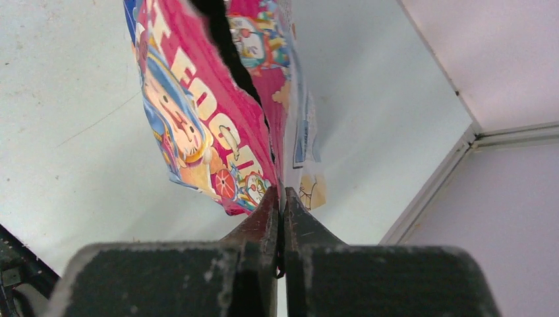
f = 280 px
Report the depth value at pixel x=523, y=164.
52.8 centimetres
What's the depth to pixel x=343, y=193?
48.0 centimetres
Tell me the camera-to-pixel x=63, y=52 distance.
34.7 centimetres
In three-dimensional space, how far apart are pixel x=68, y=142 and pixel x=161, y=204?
13.2 centimetres
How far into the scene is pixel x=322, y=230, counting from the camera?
8.9 centimetres
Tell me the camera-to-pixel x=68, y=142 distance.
34.3 centimetres
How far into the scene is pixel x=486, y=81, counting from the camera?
56.2 centimetres
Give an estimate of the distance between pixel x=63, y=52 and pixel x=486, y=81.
71.2 centimetres
